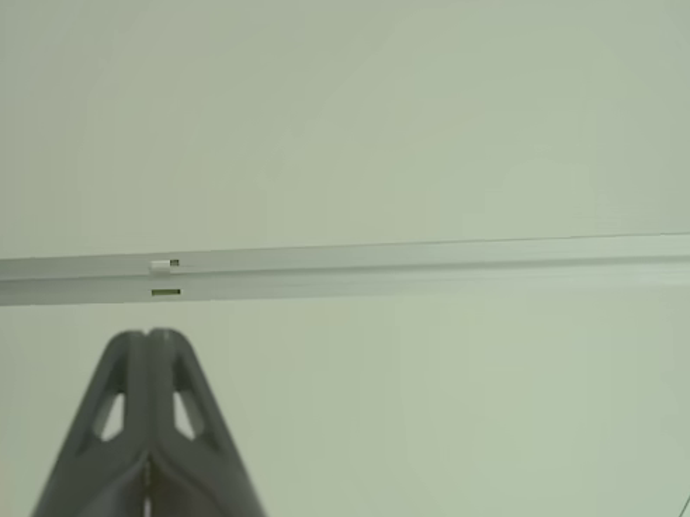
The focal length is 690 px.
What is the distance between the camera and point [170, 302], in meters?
I'd say 0.740 meters.
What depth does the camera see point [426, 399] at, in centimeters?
It's roughly 87.3 centimeters from the lens.
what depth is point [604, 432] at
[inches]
Approximately 37.2 inches.
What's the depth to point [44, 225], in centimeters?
Point [44, 225] sits about 66.0 centimeters away.
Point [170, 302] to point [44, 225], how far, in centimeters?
It comes to 16.3 centimeters.
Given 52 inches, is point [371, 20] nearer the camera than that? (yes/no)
Yes.
